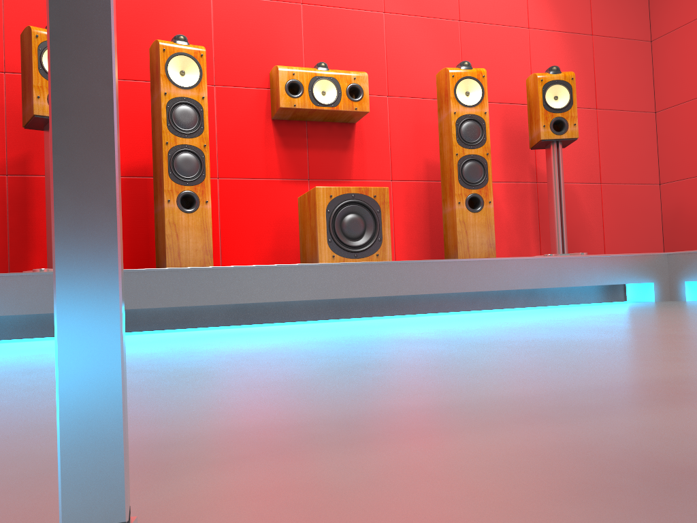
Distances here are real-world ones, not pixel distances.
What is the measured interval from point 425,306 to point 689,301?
1.35 m

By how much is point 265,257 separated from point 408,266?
94 cm

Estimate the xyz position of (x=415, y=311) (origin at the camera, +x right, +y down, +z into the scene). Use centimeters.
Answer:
(32, 24, 290)

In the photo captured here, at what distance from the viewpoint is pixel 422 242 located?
3.58 meters

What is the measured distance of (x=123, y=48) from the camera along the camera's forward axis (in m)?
3.10

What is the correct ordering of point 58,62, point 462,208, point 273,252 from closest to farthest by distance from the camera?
1. point 58,62
2. point 462,208
3. point 273,252

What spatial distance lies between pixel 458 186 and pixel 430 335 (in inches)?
57.8

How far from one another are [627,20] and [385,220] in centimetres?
261

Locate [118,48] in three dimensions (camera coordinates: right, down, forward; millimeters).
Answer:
(-1176, -1092, 3090)

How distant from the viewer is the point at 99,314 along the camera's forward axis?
9.4 inches

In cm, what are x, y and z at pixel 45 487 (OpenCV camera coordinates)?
(-26, 20, 53)

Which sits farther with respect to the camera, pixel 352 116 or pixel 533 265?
pixel 352 116

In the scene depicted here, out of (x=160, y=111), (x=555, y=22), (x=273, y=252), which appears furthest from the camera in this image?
(x=555, y=22)

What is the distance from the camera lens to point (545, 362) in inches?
44.9

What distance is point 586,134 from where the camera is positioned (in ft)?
13.1

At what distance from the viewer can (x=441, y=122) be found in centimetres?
327

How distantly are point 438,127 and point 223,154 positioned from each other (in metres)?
1.30

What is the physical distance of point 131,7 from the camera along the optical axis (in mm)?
3120

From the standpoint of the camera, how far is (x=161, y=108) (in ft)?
8.51

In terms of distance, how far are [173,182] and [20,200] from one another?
89 cm

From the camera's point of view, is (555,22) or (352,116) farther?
(555,22)

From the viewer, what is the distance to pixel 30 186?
293 centimetres
